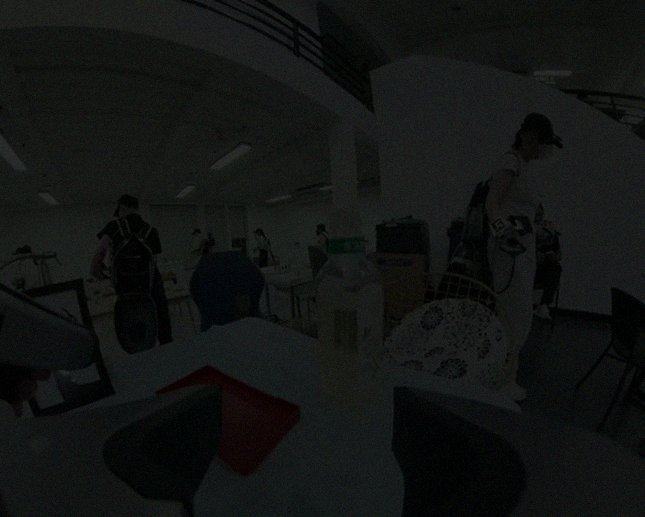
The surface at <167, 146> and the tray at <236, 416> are 366 cm apart.
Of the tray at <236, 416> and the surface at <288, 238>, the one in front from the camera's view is the tray at <236, 416>.
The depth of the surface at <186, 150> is 312 cm.
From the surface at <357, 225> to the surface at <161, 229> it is 610 cm.
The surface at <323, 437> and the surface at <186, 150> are 421 cm apart.
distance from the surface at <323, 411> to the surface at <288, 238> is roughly 559 cm
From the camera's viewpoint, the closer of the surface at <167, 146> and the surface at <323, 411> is the surface at <323, 411>.
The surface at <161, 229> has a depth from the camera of 473 cm.
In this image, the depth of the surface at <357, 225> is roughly 25 cm.
